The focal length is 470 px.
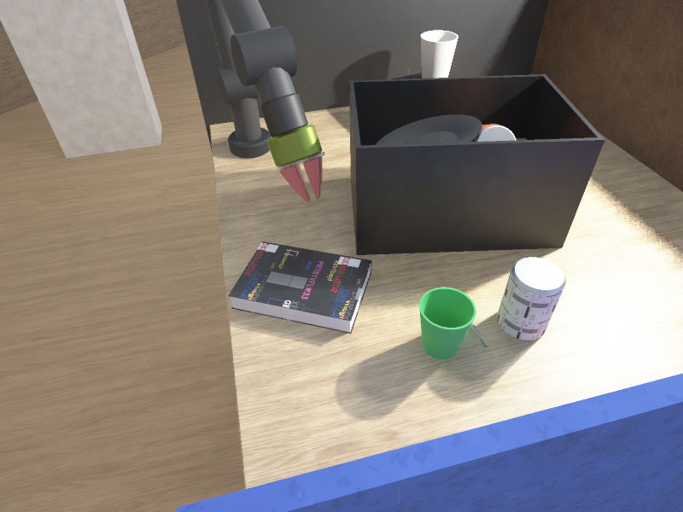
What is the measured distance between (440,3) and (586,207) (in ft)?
2.14

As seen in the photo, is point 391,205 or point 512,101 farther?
point 512,101

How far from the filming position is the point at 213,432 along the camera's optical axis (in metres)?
1.50

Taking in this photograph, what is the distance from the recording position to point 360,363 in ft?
2.24

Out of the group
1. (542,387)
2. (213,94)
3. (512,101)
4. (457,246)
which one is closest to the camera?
(542,387)

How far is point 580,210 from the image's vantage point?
0.94 m

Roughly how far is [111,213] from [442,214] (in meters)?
2.10

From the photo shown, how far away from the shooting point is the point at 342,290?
0.75 m

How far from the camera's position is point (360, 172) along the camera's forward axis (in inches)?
29.11

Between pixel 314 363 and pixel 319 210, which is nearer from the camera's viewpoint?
pixel 314 363

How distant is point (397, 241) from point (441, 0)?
74.0cm

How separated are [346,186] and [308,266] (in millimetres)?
295

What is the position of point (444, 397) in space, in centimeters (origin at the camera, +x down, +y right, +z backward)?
(19.4, 14.1, -64.0)

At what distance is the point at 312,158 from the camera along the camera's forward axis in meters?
0.81

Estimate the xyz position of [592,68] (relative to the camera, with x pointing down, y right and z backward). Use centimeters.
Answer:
(-46.5, 62.4, -115.8)

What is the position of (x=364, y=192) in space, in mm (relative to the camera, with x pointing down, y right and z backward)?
(-104, 37, -765)

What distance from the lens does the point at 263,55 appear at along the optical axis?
0.73 m

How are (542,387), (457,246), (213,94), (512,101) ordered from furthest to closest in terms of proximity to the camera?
(213,94) → (512,101) → (457,246) → (542,387)

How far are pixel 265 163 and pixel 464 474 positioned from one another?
2.970 ft

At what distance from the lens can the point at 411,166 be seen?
735mm

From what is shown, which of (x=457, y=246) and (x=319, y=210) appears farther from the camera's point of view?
(x=319, y=210)

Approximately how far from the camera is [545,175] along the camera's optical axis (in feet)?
2.47

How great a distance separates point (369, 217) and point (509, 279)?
25.2cm
